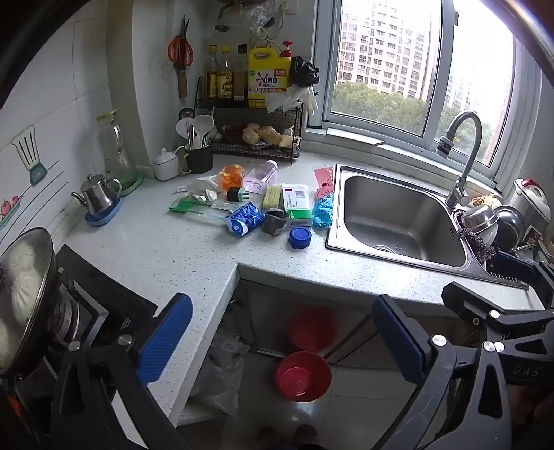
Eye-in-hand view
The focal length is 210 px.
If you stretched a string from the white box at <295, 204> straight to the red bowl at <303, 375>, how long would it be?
Just about 88.9 centimeters.
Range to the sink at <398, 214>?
Looks like 74.8 centimeters.
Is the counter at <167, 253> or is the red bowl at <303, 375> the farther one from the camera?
The red bowl is deeper.
